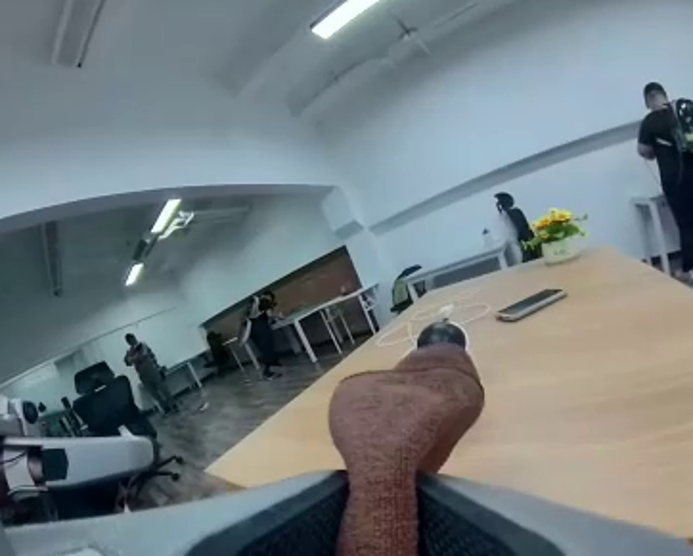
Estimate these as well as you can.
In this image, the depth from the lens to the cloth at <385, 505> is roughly 0.07 m.
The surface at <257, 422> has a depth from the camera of 2.62 m.
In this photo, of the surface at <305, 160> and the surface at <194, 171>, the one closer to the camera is the surface at <194, 171>.
